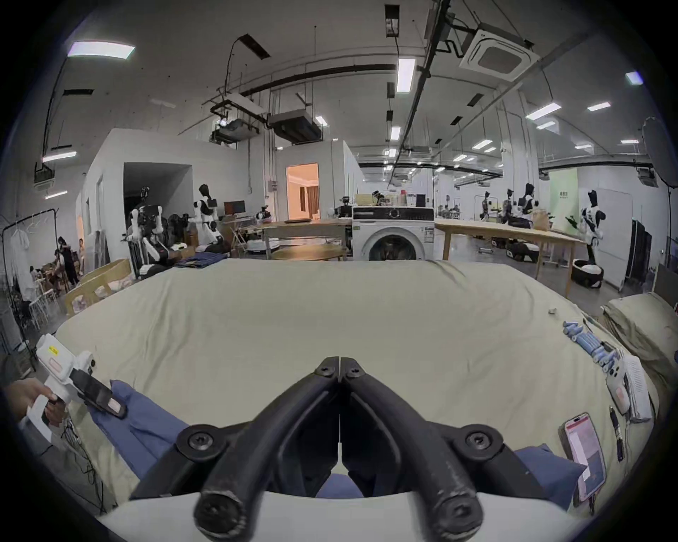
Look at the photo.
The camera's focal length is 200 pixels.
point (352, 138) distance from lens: 759.4 cm
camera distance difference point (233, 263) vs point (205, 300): 46.5 cm
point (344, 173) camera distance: 584.4 cm
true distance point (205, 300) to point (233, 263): 50.8 cm
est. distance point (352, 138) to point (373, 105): 182.2 cm
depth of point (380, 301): 56.0 cm
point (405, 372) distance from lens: 29.7 cm
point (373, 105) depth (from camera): 605.1 cm
